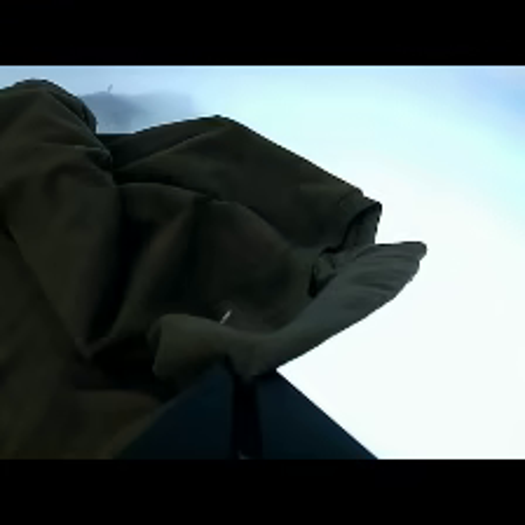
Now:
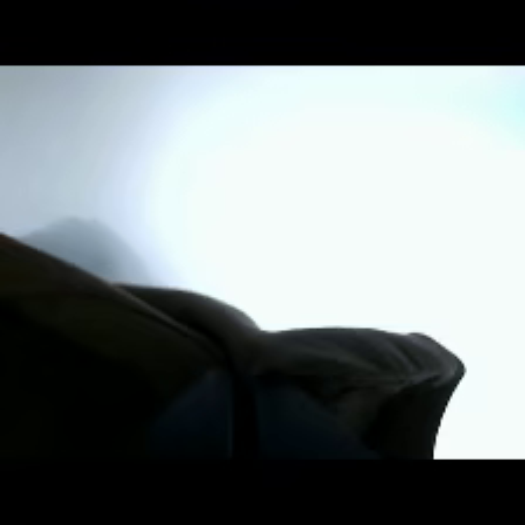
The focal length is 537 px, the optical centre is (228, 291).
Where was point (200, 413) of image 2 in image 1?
on the gripper
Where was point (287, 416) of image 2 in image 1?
on the gripper
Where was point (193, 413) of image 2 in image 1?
on the gripper
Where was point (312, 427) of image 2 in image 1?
on the gripper
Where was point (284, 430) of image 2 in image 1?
on the gripper
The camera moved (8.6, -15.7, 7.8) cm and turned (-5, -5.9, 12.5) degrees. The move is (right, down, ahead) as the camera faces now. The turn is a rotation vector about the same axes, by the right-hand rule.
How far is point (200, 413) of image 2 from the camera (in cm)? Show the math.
Match in image 1: it moves with the camera, so can't triangulate
Estimated depth ≈ 11.8 cm
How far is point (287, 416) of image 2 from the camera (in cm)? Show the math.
Match in image 1: it moves with the camera, so can't triangulate
Estimated depth ≈ 11.8 cm
